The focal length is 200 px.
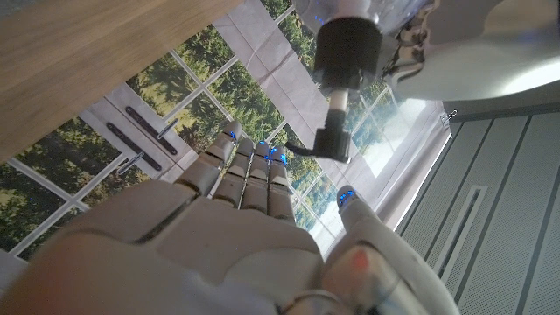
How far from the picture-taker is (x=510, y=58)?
10.2cm

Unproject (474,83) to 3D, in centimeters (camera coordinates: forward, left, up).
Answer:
(11.6, -11.3, 4.4)

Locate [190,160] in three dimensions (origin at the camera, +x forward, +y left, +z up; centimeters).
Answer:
(46.3, 22.0, 0.9)

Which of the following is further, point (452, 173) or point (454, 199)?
point (452, 173)

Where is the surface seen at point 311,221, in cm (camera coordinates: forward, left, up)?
(63.2, -9.2, -17.1)

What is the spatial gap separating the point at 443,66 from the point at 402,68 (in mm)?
21

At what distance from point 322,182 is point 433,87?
521mm

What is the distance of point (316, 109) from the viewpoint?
61.0 cm

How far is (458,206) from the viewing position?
1329 millimetres

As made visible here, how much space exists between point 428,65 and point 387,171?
72.0 centimetres

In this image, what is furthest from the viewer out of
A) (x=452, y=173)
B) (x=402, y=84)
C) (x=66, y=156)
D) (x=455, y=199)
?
(x=452, y=173)

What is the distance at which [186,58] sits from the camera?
45.0cm

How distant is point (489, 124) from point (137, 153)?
234.0cm

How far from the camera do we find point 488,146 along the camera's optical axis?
148.9 cm

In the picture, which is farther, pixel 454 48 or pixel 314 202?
pixel 314 202

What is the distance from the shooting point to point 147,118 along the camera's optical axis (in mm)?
420

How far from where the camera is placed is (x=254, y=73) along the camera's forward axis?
1.710ft

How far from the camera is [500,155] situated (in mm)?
1403

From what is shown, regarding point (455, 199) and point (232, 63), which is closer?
point (232, 63)

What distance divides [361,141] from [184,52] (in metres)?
0.586

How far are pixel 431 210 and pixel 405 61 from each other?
1666 millimetres

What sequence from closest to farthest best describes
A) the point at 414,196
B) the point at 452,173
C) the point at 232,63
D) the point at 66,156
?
the point at 66,156 < the point at 232,63 < the point at 414,196 < the point at 452,173

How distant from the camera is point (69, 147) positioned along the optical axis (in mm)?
368
